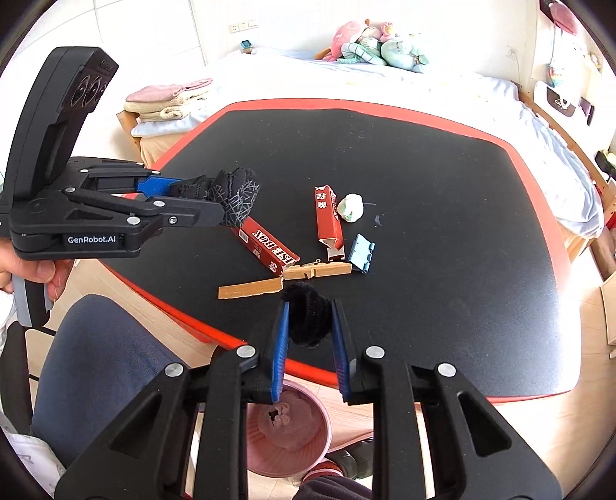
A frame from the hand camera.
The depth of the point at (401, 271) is 8.1 in.
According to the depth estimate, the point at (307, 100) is 18.7 in from the camera.
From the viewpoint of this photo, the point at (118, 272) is 9.3 in away.
